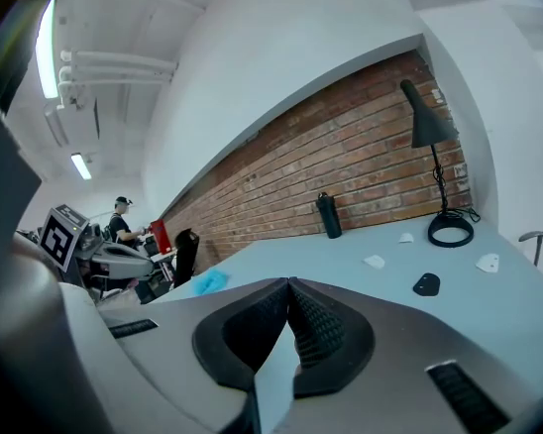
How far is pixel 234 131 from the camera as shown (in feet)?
2.541

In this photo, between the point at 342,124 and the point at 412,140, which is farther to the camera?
the point at 342,124

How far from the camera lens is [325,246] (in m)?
0.602

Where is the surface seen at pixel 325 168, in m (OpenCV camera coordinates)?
(0.254, -0.228, 0.656)

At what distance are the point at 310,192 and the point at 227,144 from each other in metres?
0.580

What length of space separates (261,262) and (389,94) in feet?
3.027

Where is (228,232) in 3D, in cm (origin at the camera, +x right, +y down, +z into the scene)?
(-39.6, 14.3, 136.8)

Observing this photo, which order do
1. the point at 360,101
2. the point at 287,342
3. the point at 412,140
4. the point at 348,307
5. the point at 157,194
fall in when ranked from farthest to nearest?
the point at 157,194 > the point at 360,101 > the point at 412,140 > the point at 287,342 > the point at 348,307

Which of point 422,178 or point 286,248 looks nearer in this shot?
point 422,178

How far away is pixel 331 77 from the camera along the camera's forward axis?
0.421 meters

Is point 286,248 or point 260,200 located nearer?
point 286,248

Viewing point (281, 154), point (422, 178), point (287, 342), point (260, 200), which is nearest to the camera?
point (287, 342)

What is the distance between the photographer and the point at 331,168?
63.7 cm

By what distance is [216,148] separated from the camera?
3.030 feet

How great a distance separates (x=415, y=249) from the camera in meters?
0.309

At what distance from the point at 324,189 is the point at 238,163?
0.646 m

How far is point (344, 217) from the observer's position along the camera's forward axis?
0.667 metres

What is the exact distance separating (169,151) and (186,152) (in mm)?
558

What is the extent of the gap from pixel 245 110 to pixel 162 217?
331.3 centimetres

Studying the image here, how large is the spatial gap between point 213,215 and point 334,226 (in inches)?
47.06

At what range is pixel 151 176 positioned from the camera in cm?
260.1

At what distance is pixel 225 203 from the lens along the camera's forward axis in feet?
4.142

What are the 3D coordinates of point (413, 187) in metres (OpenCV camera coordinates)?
(0.564, -0.108, 0.436)
